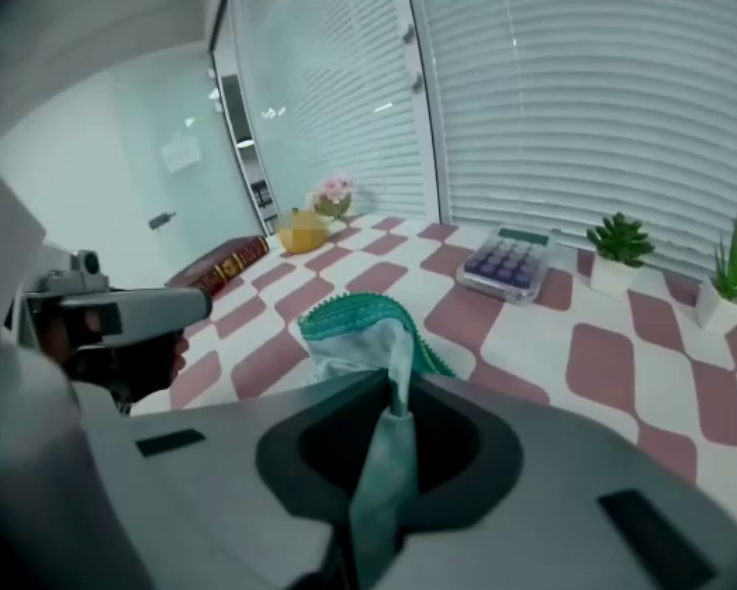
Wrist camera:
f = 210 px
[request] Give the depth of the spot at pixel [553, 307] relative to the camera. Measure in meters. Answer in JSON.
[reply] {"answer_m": 0.172}
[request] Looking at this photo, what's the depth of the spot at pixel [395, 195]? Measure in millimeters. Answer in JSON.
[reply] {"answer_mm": 481}
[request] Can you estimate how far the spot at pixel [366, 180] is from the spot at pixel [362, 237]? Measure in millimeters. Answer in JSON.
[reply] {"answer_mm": 212}
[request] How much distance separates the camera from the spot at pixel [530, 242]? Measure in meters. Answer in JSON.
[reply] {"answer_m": 0.224}
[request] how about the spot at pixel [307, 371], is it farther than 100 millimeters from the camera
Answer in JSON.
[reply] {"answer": true}
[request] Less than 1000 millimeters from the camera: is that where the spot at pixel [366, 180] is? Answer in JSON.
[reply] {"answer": true}
